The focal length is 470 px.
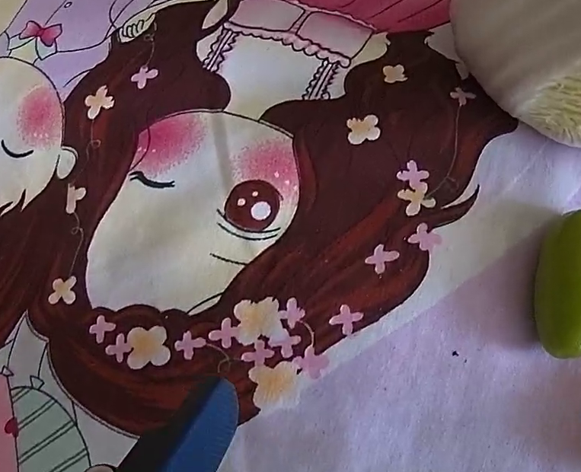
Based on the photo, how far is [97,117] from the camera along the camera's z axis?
0.180 metres

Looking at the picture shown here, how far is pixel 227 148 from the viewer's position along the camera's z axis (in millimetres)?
173

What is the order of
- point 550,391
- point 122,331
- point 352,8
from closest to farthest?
1. point 550,391
2. point 122,331
3. point 352,8

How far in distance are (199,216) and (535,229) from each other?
0.412ft

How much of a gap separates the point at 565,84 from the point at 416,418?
4.70 inches

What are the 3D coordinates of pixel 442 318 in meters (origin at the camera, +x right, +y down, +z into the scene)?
(0.052, 0.029, 0.152)

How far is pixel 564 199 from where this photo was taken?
159 mm

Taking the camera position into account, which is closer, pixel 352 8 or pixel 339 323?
pixel 339 323

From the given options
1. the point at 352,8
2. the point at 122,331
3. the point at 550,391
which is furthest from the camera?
the point at 352,8

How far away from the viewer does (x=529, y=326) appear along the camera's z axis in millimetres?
148

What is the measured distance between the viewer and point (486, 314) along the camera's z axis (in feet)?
0.494

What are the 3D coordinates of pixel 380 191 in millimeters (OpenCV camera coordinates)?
(32, -16, 166)

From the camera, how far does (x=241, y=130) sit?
17.5 cm

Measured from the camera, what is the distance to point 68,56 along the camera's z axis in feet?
0.609

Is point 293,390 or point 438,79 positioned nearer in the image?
point 293,390

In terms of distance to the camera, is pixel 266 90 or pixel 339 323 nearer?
pixel 339 323

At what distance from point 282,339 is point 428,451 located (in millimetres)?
63

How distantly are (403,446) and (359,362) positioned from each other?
3.3cm

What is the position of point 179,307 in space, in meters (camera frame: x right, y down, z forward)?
(-0.040, 0.025, 0.162)

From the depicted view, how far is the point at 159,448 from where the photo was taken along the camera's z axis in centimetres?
8.4

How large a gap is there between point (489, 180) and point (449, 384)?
7.8 centimetres

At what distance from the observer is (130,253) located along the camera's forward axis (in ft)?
0.554

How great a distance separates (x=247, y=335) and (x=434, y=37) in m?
0.147
